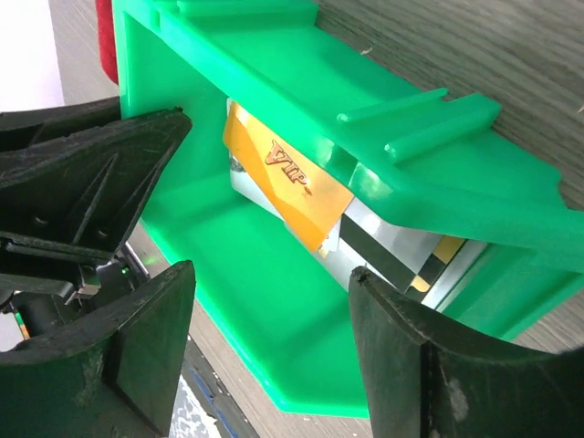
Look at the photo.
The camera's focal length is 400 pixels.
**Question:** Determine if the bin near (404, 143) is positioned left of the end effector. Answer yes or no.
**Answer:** No

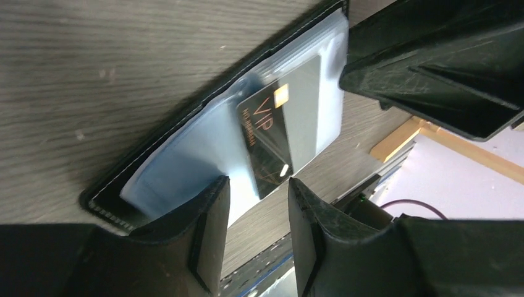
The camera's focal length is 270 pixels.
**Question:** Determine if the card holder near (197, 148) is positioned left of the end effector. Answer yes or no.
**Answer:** Yes

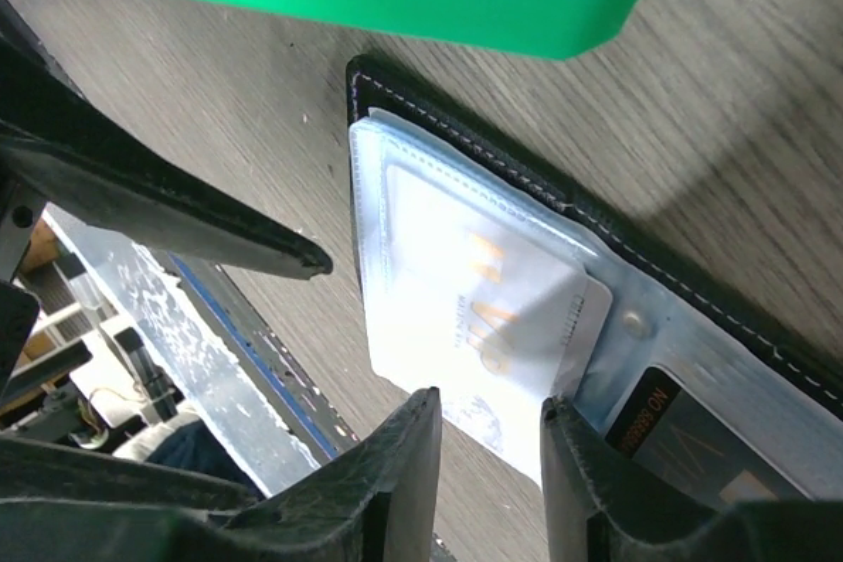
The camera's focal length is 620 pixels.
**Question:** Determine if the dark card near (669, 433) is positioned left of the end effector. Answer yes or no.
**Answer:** No

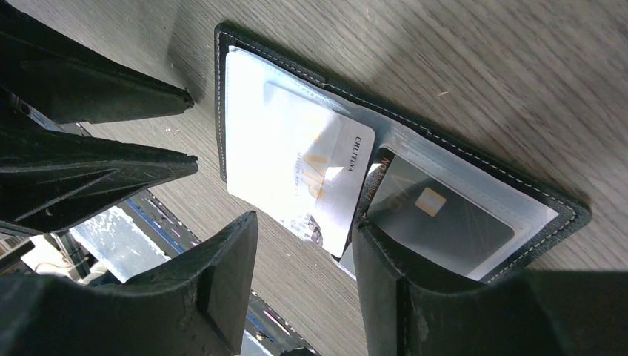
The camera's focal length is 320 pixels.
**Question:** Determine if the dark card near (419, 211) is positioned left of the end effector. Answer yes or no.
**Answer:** No

